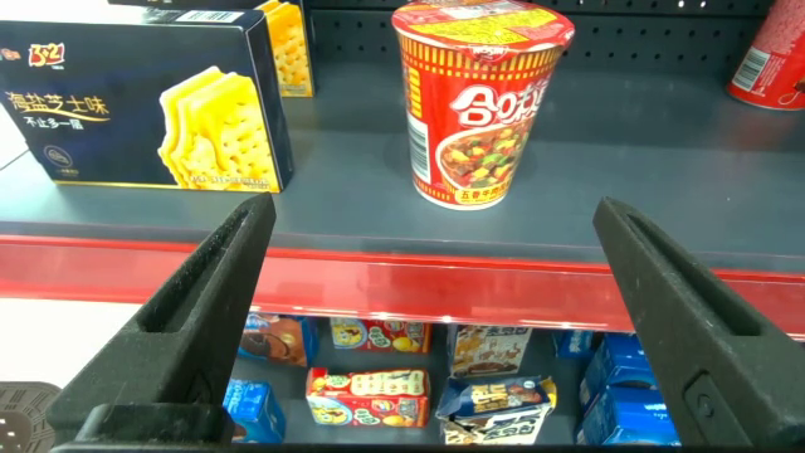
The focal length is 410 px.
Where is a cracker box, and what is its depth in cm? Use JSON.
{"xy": [372, 398], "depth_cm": 49.9}
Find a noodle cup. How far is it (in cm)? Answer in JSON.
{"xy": [482, 48], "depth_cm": 18.0}
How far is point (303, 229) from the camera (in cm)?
23.7
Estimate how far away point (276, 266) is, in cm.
23.5
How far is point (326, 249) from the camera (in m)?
0.23
